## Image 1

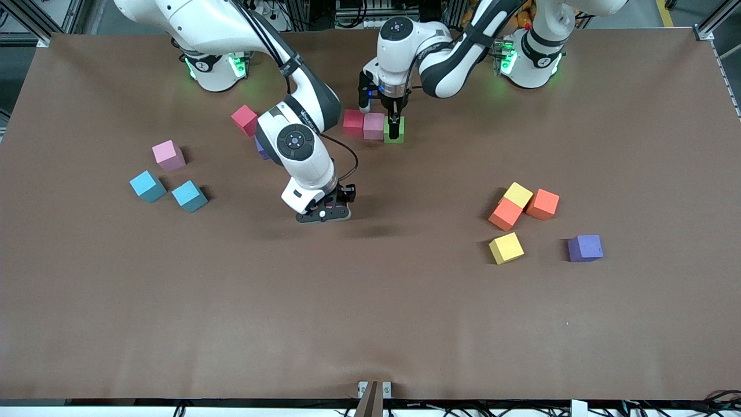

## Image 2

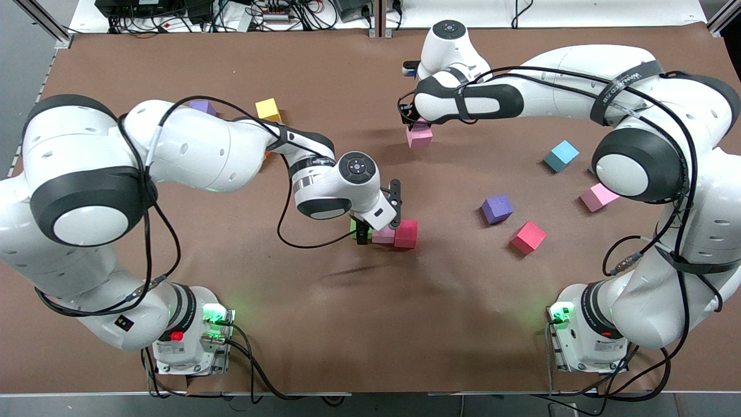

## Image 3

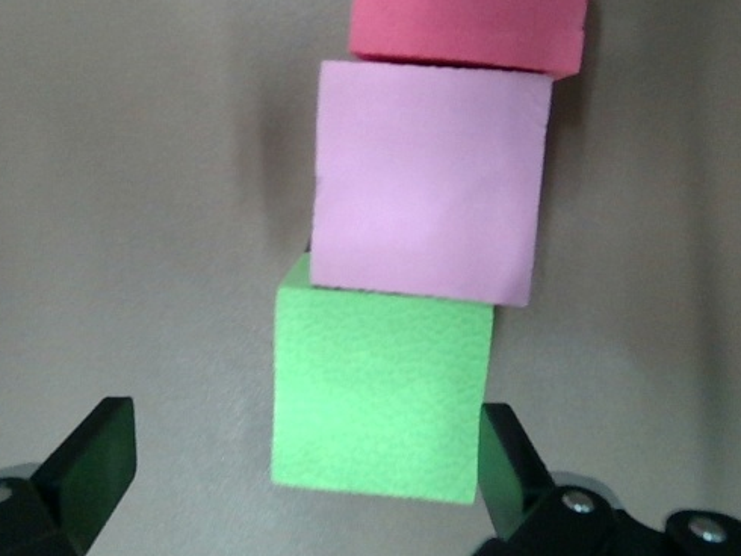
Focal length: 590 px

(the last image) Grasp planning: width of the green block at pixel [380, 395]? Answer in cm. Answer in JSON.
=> {"estimate_cm": 5.9}
